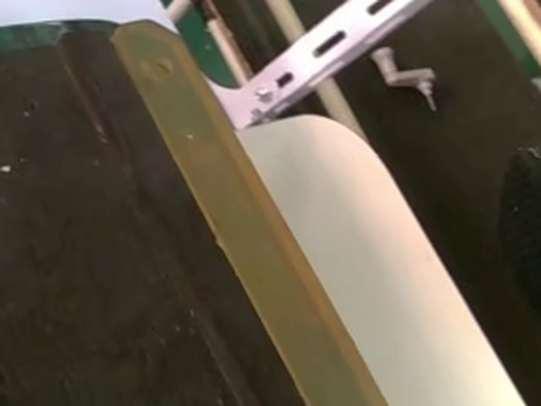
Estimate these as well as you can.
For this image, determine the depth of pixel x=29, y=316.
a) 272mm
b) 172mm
a)

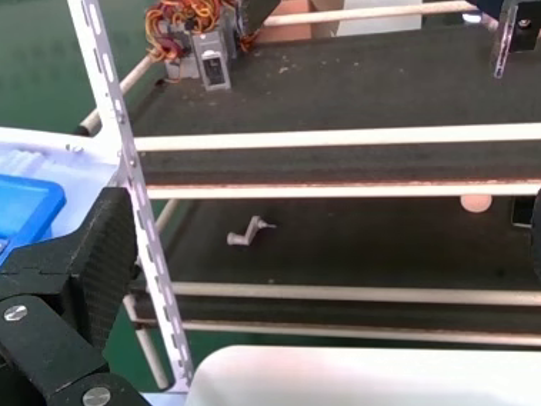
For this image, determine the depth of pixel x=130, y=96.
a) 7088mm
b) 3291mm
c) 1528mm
c)

